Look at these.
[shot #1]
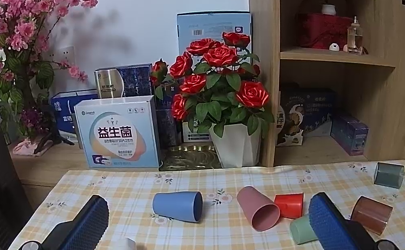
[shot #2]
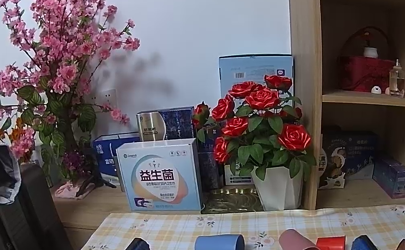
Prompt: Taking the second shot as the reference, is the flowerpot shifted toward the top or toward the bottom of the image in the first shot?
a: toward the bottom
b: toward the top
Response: b

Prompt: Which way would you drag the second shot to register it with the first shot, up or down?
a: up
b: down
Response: a

